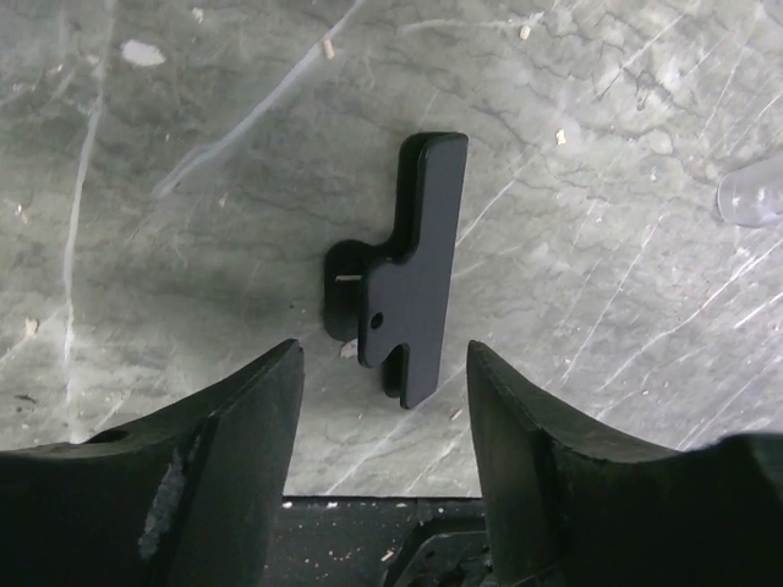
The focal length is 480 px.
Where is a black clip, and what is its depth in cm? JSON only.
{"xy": [384, 290], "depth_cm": 14.5}
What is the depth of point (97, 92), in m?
0.107
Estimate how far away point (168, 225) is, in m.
0.126
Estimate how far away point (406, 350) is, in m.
0.167
